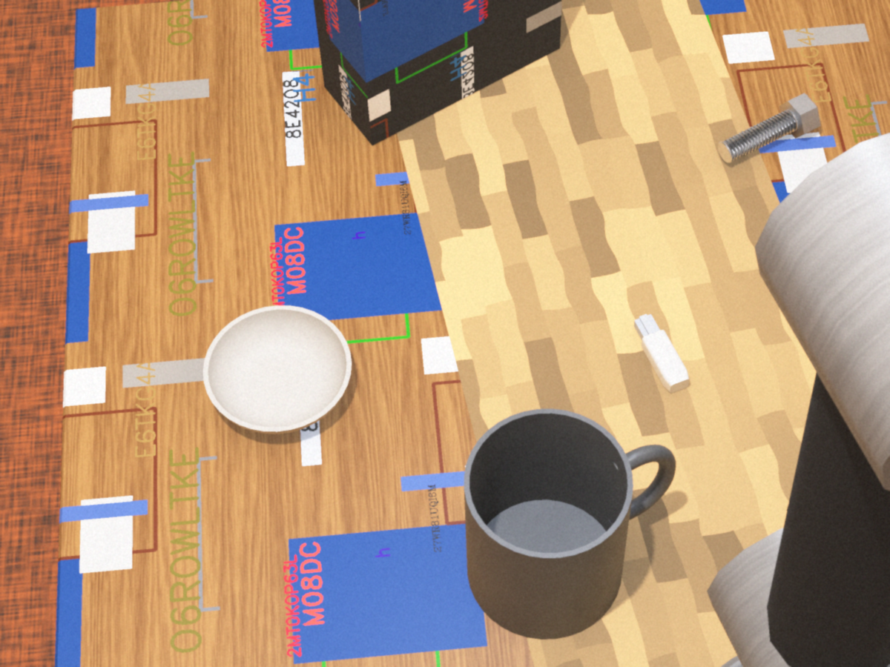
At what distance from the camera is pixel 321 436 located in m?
1.121

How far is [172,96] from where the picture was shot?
4.180 ft

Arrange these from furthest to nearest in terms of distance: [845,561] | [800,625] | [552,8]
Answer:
[552,8] → [800,625] → [845,561]

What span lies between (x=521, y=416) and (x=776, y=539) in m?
0.196

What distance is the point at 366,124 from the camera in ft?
4.037

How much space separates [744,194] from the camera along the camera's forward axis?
121.3cm

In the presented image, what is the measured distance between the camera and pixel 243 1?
132.1cm

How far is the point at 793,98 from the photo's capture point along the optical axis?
4.127ft

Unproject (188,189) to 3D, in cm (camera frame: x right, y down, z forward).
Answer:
(-17.4, -9.8, 122.9)

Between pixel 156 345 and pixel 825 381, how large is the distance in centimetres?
62.9

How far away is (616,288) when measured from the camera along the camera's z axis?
117.5 centimetres

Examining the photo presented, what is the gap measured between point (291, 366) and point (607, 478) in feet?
0.759

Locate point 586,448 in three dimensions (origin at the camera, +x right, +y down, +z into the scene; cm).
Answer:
(8.0, 6.5, 102.1)

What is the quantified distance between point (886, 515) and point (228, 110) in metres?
0.706

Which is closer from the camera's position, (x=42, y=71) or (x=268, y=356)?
(x=268, y=356)

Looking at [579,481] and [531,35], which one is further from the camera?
[531,35]

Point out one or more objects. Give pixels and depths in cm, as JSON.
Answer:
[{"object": "mug", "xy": [552, 508], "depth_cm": 108.4}, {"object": "bolt", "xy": [773, 128], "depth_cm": 122.0}]

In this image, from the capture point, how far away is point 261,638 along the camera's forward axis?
1049mm
